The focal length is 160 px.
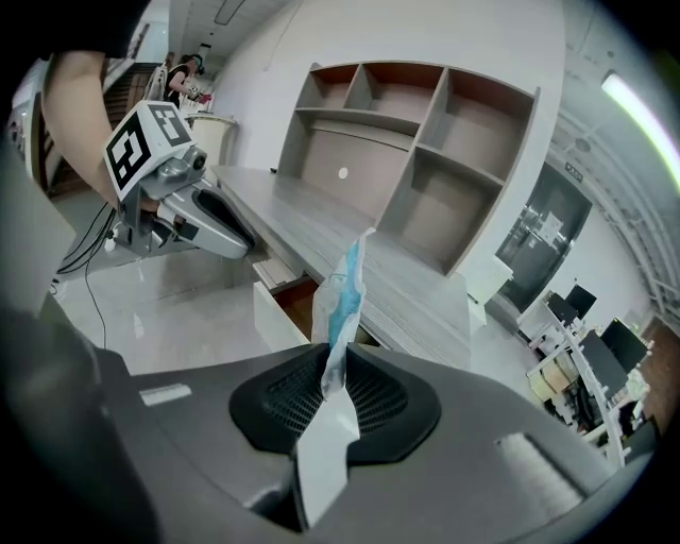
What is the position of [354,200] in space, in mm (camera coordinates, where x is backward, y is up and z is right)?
(-663, 288, 62)

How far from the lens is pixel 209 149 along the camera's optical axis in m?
1.077

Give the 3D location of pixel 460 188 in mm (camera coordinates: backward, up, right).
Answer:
(-408, 248, 382)

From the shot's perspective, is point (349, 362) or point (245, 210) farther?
point (245, 210)

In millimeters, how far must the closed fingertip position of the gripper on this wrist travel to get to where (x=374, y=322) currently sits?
82

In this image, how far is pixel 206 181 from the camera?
159mm

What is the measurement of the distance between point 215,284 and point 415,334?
3.753 feet

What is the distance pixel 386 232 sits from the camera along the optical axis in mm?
518

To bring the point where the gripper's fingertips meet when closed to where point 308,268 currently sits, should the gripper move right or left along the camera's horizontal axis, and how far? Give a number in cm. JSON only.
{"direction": "left", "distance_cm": 3.7}

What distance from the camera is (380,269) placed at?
28.4 cm

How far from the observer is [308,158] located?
2.472 feet

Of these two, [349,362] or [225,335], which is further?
[225,335]

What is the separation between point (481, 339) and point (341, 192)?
44.04 inches

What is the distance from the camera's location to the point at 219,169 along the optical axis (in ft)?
1.680

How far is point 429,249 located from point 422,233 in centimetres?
6.2

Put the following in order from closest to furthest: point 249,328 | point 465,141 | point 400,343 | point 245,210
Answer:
point 400,343, point 245,210, point 465,141, point 249,328

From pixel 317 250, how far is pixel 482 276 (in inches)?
37.88

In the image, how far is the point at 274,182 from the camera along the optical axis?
0.572 m

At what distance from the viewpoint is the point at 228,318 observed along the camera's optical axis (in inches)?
30.14

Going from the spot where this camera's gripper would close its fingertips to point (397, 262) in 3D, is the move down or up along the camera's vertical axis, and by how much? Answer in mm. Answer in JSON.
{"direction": "up", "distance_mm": 62}

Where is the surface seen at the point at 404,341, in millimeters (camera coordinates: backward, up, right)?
(-163, -84, 72)

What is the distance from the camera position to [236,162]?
1.375m

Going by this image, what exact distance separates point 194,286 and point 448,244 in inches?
52.43

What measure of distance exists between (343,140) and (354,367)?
81.1 cm

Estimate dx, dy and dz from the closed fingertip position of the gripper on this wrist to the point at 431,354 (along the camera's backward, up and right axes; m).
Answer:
(-0.052, -0.049, 0.114)

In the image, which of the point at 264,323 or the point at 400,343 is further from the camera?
the point at 264,323

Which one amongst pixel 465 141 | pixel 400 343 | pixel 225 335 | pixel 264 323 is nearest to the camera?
pixel 400 343
